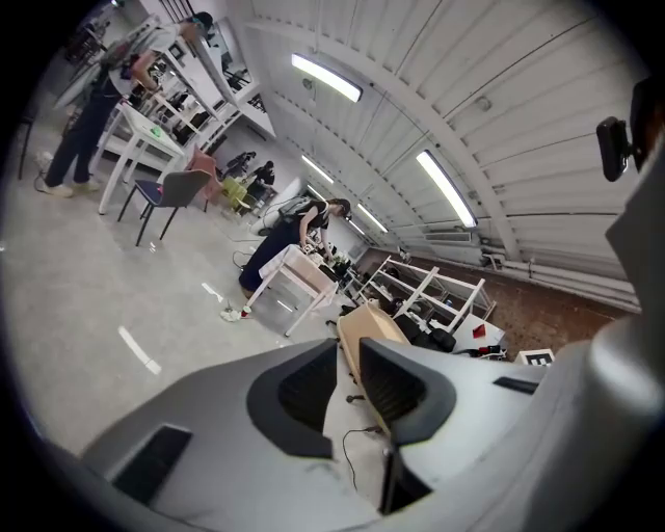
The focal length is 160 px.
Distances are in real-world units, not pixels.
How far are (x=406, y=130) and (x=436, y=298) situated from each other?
112.89 inches

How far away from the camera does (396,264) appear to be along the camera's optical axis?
3788mm

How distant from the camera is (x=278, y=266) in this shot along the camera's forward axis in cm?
136.7

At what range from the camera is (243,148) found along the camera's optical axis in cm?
377.4

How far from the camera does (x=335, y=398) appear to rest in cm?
110.3

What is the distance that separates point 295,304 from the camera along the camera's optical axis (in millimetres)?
2230

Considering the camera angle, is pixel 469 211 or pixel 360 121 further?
pixel 360 121

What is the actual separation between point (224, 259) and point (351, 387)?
214.4 centimetres

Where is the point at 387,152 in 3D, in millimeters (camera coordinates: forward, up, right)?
(2292, 1827, 739)

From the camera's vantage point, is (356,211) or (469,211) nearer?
(469,211)

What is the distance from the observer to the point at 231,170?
390.1 cm

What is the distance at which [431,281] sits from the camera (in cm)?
286.3

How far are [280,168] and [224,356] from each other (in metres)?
5.045

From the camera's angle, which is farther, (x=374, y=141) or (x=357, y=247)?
(x=357, y=247)

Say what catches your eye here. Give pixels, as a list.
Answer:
- raised lid (366,325)

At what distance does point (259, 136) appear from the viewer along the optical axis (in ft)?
12.645

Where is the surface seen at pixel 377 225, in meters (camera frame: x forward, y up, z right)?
(4.475, 1.002, 1.012)

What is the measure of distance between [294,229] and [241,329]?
1.040m
